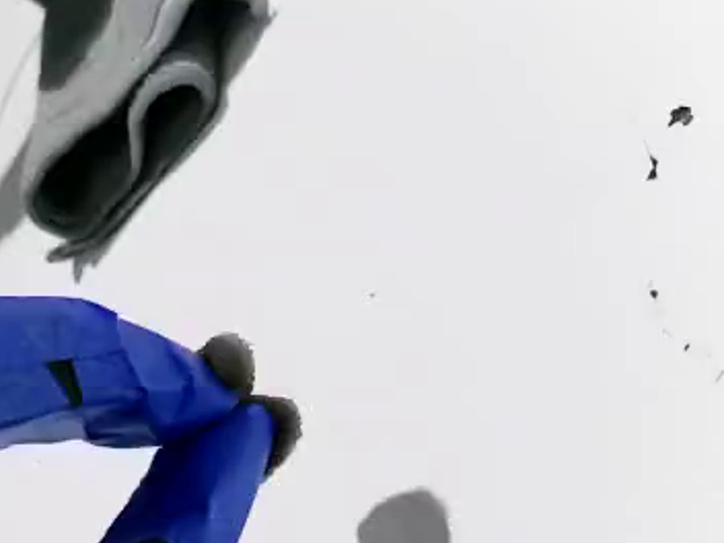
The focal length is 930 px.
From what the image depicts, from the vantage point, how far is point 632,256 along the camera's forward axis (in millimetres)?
150

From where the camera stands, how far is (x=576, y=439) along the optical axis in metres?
0.145

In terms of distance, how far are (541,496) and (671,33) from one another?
0.081 meters

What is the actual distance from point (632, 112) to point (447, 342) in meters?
0.052

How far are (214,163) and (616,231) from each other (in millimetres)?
144

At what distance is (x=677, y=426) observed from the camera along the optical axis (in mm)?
133

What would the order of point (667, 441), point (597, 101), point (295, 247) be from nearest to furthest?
point (667, 441), point (597, 101), point (295, 247)

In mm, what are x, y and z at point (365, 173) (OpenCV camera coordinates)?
(1, -22, 214)

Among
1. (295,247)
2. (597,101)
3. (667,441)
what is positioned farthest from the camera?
(295,247)

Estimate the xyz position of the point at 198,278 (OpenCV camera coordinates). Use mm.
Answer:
(-45, 2, 254)

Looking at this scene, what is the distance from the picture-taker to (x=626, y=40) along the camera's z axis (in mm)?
169

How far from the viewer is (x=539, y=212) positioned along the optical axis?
169 millimetres

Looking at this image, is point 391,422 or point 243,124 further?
point 243,124

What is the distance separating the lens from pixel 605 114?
0.166 metres

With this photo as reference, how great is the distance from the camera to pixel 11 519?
0.892ft

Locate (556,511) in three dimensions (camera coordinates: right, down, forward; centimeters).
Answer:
(3.0, 3.7, 14.3)

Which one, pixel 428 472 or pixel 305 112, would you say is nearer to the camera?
pixel 428 472

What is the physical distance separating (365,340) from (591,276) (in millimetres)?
54

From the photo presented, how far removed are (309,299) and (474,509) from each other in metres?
0.074

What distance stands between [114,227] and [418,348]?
0.155 meters

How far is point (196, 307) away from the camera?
25.0 centimetres

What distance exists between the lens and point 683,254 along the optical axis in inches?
5.63

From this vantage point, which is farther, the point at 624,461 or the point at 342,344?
the point at 342,344
